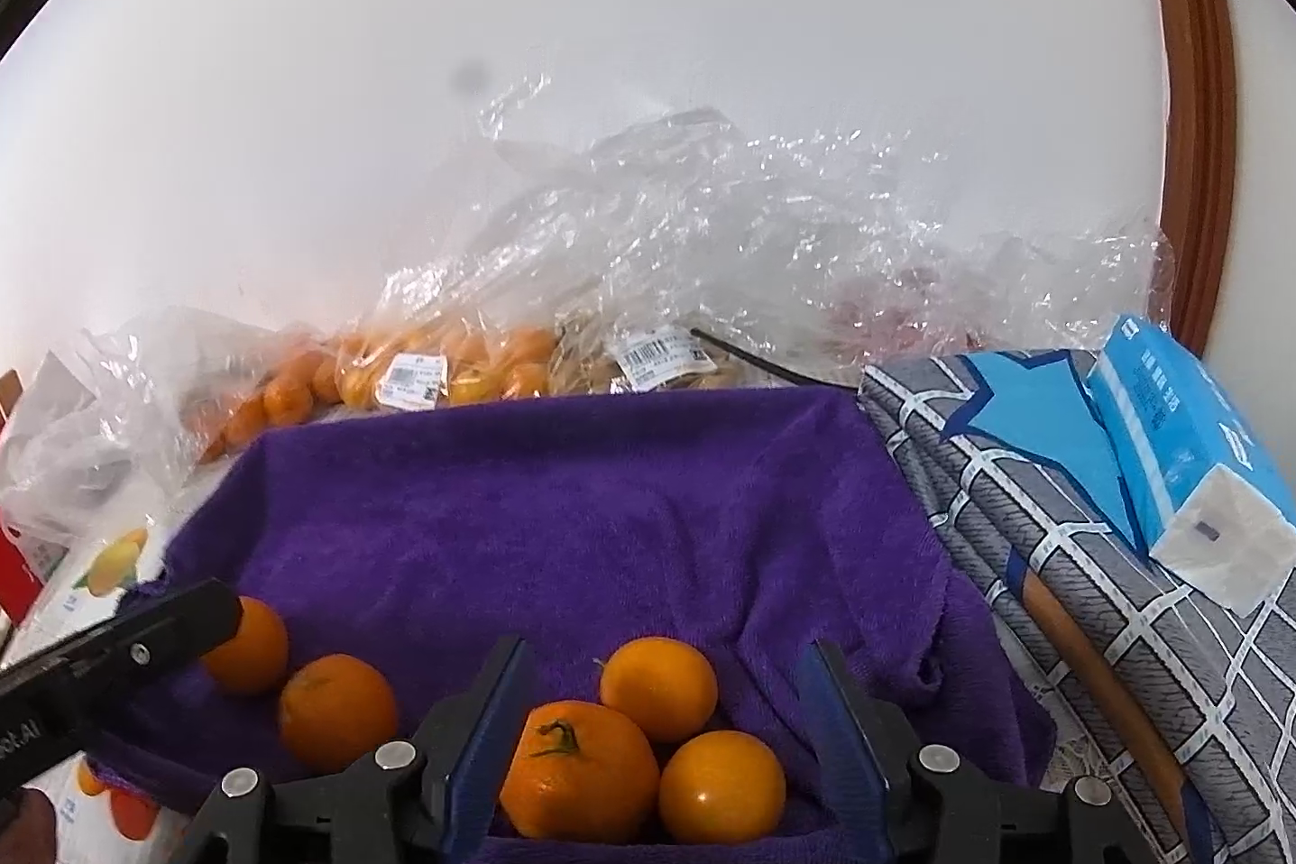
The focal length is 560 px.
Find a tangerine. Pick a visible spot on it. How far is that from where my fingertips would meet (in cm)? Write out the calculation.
Where the fingertips would meet: pixel (671, 660), depth ≈ 12.9 cm
Tangerine: pixel (658, 684), depth ≈ 14.8 cm
Forward = object depth - fingertip depth = 14.8 - 12.9 = 1.9 cm
Right of the fingertips ≈ -0.3 cm
Down from the fingertips ≈ 1.2 cm
Total distance = √(forward² + right² + down²) = √(1.9² + (-0.3)² + 1.2²) = 2.3 cm
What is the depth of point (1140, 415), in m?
0.195
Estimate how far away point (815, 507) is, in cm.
22.4
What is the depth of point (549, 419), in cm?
26.5
